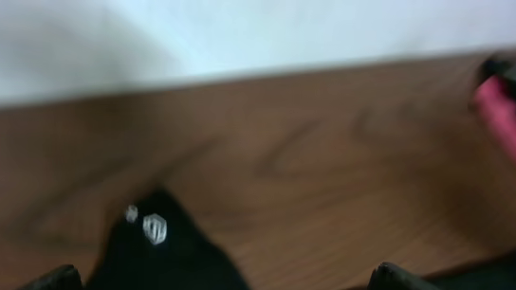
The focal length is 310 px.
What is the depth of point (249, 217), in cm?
26.7
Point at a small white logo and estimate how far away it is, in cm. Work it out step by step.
Location: (154, 223)
Opposite edges: (155, 214), (155, 244)
Size in the image = 244 - 214 = 30 px
Real size ≈ 2.3 cm
Distance = focal length · real size / size in the image = 310 · 2.3 / 30 = 23.8 cm
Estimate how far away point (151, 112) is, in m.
0.277
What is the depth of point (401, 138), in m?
0.364
